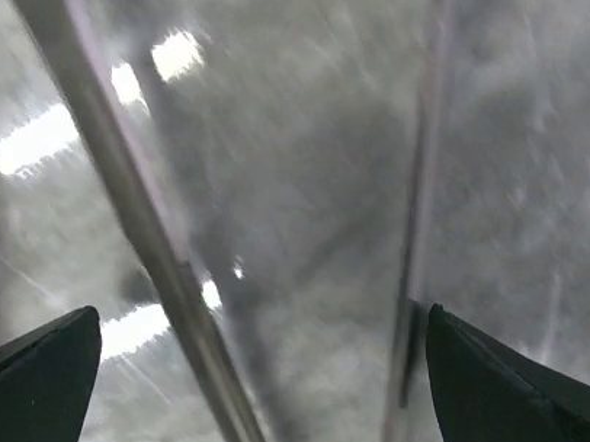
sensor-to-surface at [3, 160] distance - 149 millimetres
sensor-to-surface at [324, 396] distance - 162 millimetres
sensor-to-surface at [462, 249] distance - 144 millimetres
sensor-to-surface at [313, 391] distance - 162 millimetres
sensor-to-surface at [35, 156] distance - 147 millimetres
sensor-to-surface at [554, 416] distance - 80 millimetres
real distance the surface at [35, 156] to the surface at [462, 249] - 112 millimetres
